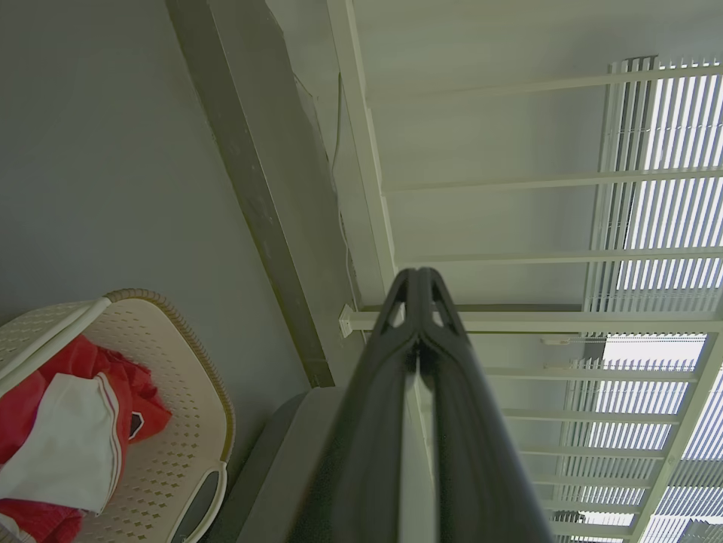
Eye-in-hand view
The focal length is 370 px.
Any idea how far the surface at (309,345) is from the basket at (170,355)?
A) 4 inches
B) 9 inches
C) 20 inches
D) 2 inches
C
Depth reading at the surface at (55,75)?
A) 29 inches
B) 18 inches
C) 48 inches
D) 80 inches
B
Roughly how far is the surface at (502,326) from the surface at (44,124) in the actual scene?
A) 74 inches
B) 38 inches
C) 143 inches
B
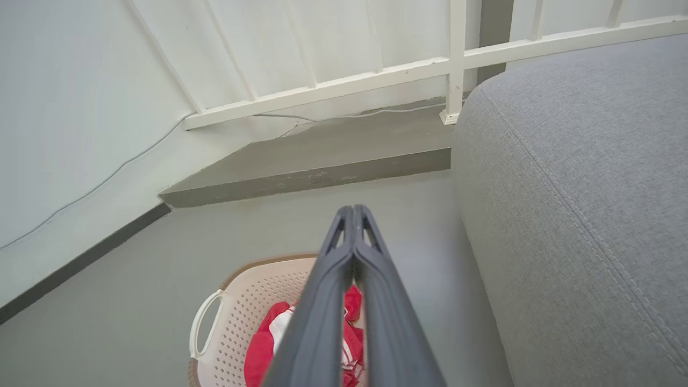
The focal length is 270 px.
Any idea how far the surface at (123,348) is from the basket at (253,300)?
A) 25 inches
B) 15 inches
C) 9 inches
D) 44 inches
B
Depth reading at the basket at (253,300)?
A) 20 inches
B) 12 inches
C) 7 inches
A
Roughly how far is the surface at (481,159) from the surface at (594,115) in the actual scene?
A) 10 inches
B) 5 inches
B
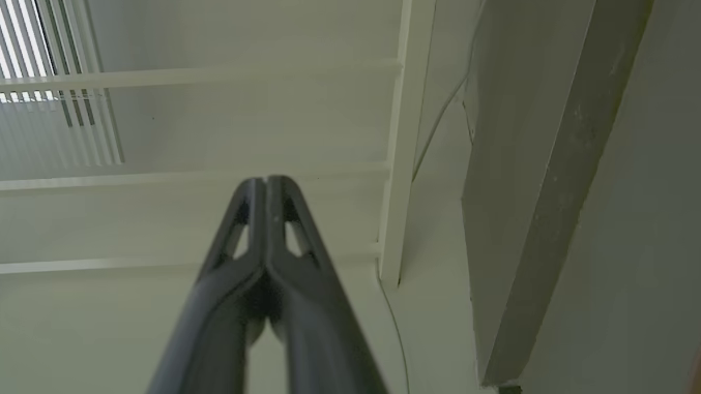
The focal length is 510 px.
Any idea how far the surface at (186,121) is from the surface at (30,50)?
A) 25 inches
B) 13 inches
B
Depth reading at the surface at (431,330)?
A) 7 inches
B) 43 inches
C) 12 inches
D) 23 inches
B
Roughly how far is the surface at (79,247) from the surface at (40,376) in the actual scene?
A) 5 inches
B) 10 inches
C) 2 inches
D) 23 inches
B
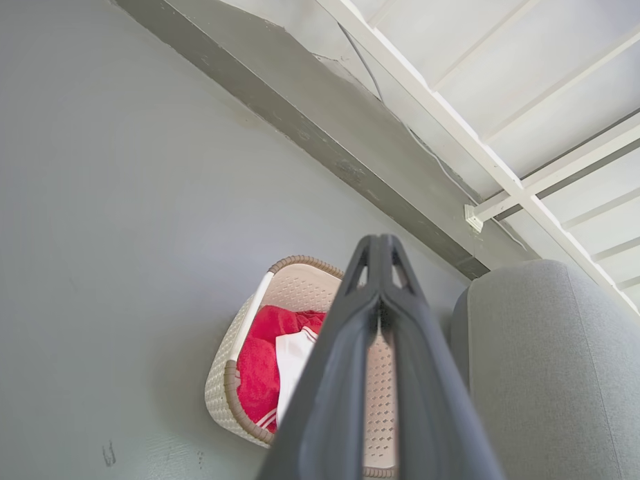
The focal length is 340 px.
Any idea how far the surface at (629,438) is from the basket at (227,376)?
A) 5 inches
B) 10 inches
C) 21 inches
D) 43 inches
C
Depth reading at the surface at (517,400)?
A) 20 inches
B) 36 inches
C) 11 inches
A
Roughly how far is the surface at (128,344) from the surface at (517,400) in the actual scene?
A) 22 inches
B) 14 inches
A
